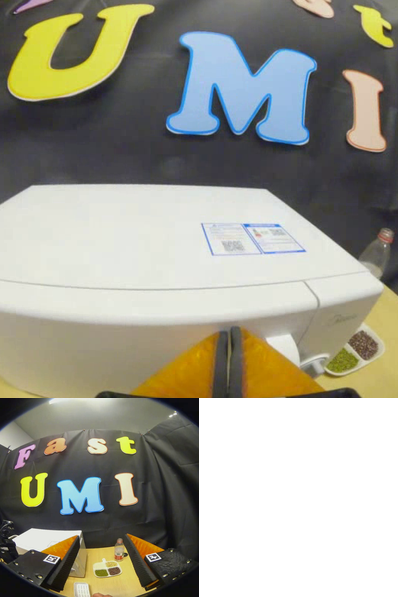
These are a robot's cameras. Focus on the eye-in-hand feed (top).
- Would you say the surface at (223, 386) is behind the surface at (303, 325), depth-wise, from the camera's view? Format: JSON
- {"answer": false}
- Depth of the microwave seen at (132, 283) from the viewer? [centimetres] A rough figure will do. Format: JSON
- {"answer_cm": 15}
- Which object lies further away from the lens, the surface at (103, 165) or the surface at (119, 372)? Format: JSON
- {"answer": "surface at (103, 165)"}
